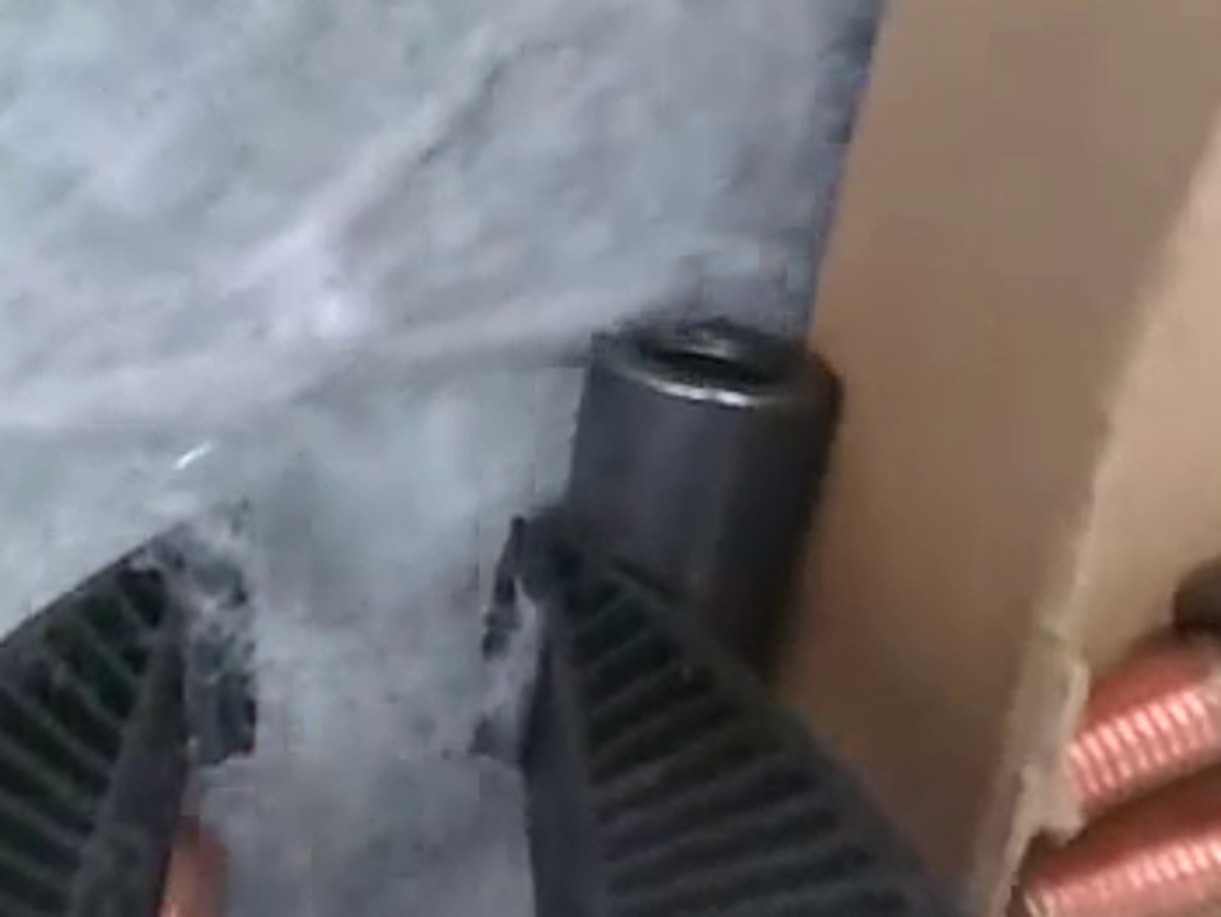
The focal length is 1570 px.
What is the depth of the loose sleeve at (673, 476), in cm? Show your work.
Real size ≈ 2.0 cm
Endpoints: (576, 451), (813, 512)
Size in pixels = √((813 − 576)² + (512 − 451)²) = 245 px
Distance from the camera = focal length × real size ÷ size in pixels = 1570 × 2.0 ÷ 245 = 12.8 cm
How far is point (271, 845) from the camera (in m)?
0.136
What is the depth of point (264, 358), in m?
0.124
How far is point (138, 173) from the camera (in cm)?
11.9
